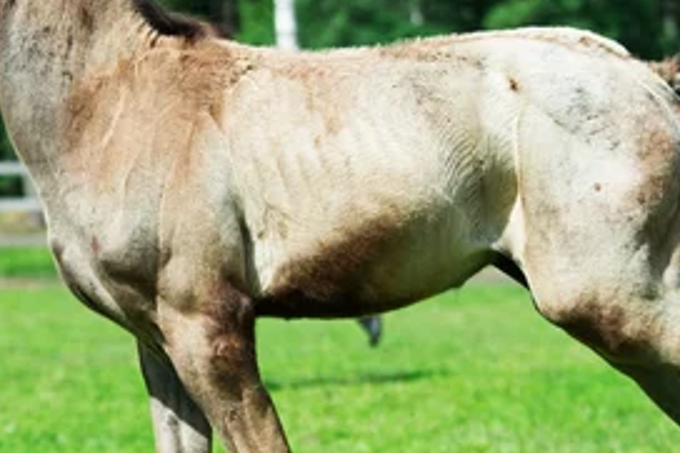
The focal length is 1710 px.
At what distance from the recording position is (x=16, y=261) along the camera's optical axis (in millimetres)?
27845

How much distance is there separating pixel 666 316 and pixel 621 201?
1.10ft

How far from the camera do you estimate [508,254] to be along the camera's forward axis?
191 inches

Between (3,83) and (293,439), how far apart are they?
17.7 feet

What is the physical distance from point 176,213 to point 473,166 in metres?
0.84

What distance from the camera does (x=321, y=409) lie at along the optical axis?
37.0ft

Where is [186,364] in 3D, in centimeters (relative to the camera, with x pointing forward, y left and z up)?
(470, 43, -38)

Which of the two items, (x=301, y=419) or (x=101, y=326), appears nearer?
(x=301, y=419)

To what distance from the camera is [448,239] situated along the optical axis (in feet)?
15.8

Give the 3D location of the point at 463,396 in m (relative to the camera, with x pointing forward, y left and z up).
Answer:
(11.66, -0.84, -1.15)

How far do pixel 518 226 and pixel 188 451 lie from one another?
125 centimetres

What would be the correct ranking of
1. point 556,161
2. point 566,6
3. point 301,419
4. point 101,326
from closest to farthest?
point 556,161
point 301,419
point 101,326
point 566,6

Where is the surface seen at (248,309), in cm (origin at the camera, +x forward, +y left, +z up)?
(477, 26, -23)

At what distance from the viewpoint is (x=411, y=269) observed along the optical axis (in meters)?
4.82

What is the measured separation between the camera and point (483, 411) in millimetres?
11037

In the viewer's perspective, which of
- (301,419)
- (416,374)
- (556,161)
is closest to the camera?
(556,161)

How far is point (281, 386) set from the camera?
41.0 feet

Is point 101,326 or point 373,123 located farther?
point 101,326

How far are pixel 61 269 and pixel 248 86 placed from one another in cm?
77

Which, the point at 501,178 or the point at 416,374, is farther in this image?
the point at 416,374

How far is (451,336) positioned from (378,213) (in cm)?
1144

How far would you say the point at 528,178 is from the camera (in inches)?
185

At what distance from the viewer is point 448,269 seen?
191 inches
